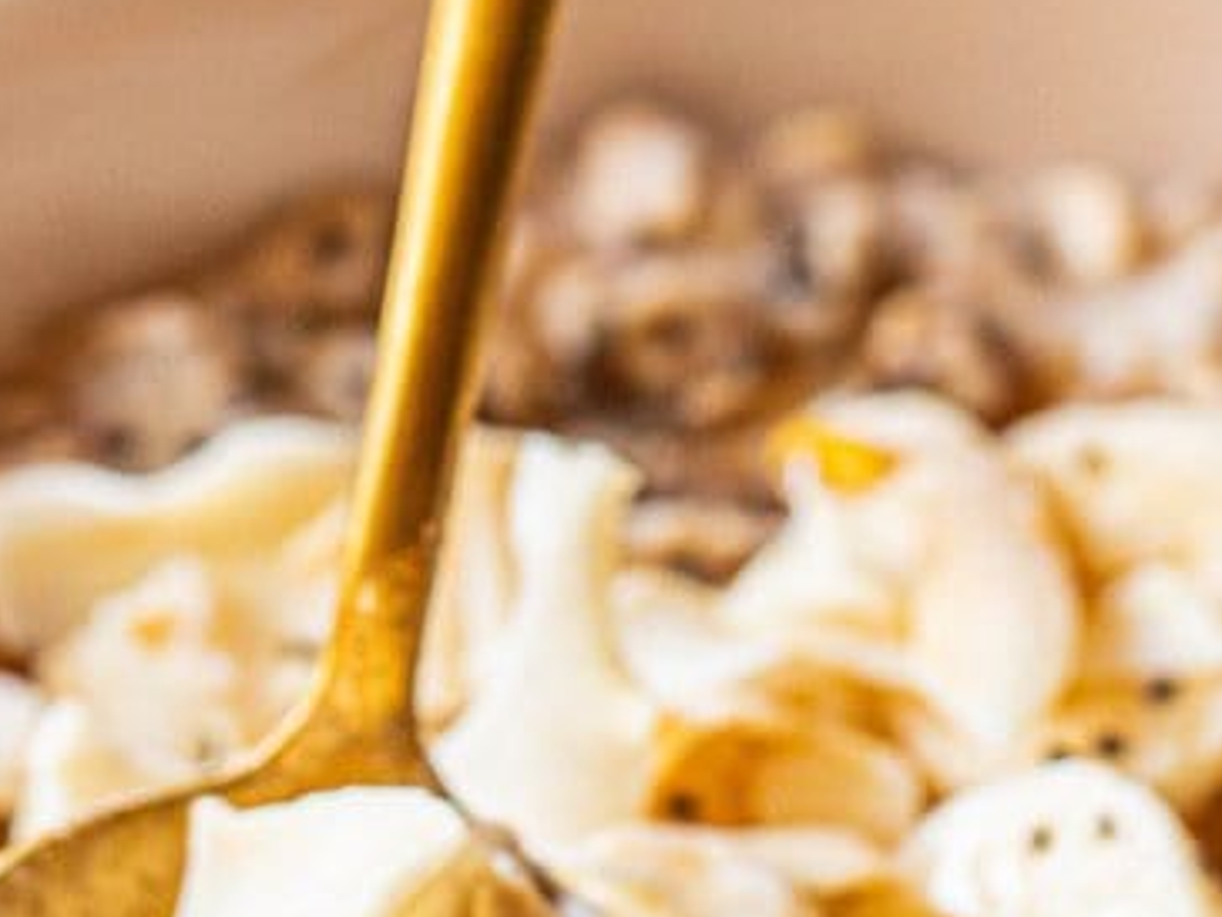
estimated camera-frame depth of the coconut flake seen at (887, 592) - 0.361 meters
